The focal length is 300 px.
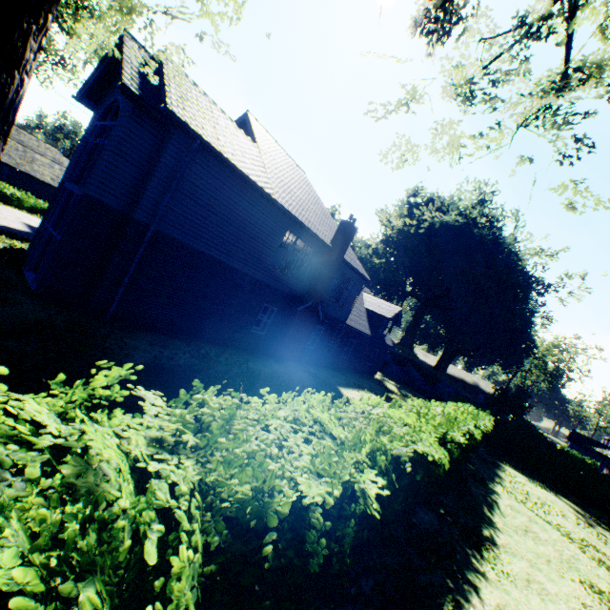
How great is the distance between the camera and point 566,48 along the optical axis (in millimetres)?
4398

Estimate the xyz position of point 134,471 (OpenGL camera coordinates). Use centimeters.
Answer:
(-128, -125, -229)

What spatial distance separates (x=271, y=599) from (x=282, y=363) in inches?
521

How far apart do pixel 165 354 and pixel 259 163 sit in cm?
927

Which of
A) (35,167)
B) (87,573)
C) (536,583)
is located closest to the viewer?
(87,573)

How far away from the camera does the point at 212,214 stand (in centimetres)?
1173

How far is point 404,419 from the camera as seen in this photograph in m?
7.99

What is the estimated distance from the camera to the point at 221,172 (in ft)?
37.3

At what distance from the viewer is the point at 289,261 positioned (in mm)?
26219

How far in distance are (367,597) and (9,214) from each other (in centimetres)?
2702

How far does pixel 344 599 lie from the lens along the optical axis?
4676mm

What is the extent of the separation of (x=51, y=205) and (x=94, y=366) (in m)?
7.89

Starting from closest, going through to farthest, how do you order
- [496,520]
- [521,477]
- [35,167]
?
[496,520]
[521,477]
[35,167]

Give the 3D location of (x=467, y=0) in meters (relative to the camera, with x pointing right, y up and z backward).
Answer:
(2.53, 4.74, -4.75)

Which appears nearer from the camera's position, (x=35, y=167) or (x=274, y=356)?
(x=274, y=356)

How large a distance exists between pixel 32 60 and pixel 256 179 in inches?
444

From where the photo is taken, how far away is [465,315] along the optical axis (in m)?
42.7

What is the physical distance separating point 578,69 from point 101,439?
228 inches

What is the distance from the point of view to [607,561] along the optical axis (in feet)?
39.5

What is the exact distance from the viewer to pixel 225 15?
317 cm

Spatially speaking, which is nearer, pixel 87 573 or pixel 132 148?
pixel 87 573

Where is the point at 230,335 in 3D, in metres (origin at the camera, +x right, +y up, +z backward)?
(-3.60, -1.49, -14.66)

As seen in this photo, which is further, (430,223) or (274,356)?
(430,223)
